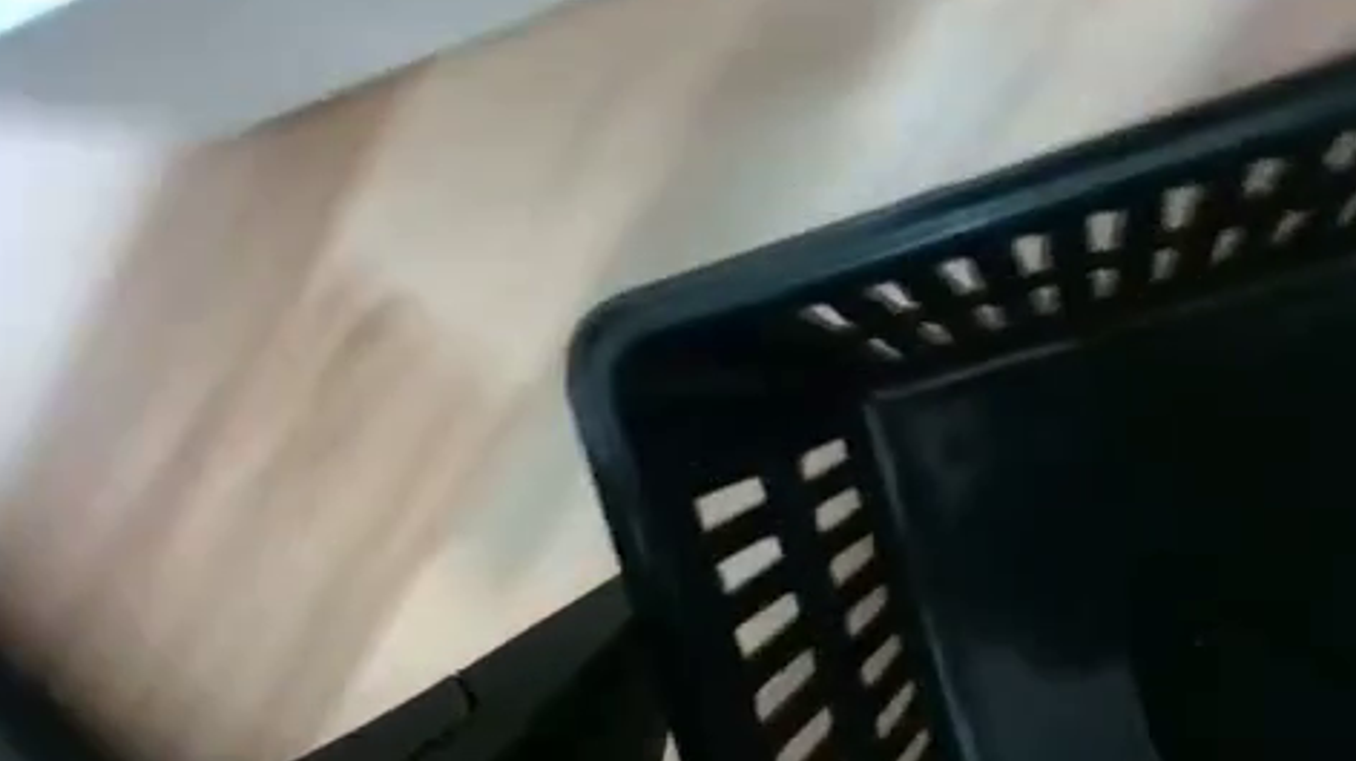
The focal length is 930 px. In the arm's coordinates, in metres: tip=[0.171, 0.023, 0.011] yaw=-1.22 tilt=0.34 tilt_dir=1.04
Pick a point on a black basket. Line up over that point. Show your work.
Black basket: pixel (1101, 581)
Going straight down, the gripper lands at: (921, 557)
Gap right in the picture ≈ 0.025 m
Gap up in the picture ≈ -0.002 m
Picture right, in the arm's axes = (cos(yaw), sin(yaw)) = (cos(-1.22), sin(-1.22)) = (0.344, -0.939)
Picture up, in the arm's axes = (-sin(yaw), cos(yaw)) = (0.939, 0.344)
Move = gap right × picture right + gap up × picture up = 0.025 × (0.344, -0.939) + (-0.002) × (0.939, 0.344) = (0.007, -0.024) m
New position = tip + move = (0.171, 0.023) + (0.007, -0.024) = (0.178, -0.001) m
Length of the move = √(0.007² + (-0.024)²) = 0.025 m
Lined up to begin with (within 0.02 m)? 0.025 ≥ 0.02, so no
